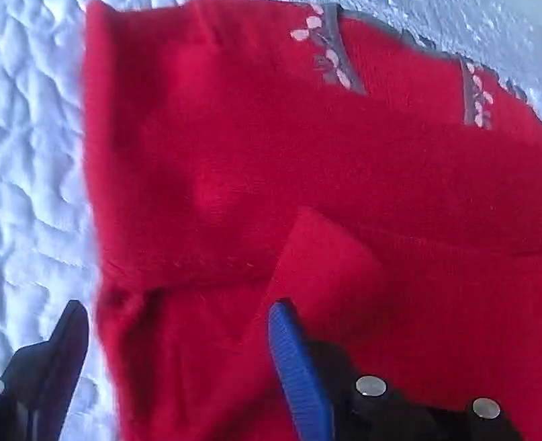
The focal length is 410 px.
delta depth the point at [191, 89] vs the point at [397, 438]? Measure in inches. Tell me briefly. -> 5.6 inches farther.
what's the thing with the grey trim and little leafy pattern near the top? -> it looks like a knitted sweater or cardigan, folded up.
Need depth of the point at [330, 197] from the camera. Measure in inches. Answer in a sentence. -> I'd say 8.9 inches.
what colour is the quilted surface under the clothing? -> pale bluish white
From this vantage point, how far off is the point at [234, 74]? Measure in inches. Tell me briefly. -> Approximately 8.9 inches.
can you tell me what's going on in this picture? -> a folded piece of knit clothing is lying on a quilted cover, with dark gripper fingers reaching in at the bottom.
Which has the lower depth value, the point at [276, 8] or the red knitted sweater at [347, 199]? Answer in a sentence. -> It looks like the red knitted sweater at [347, 199] is nearer.
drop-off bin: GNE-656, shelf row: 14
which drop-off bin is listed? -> the drop-off bin is GNE-656.
